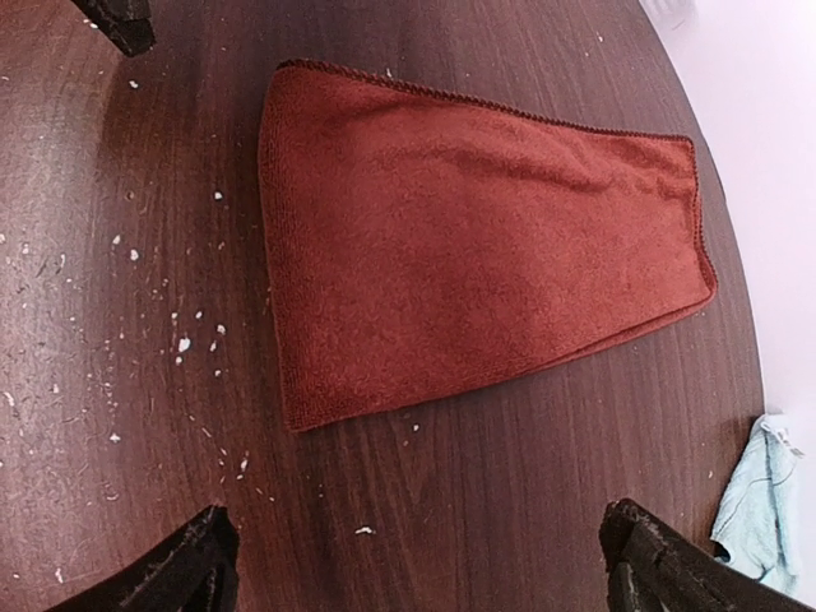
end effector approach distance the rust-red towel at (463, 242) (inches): 4.9
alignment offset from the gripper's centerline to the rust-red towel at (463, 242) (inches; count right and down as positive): 0.8, -1.4
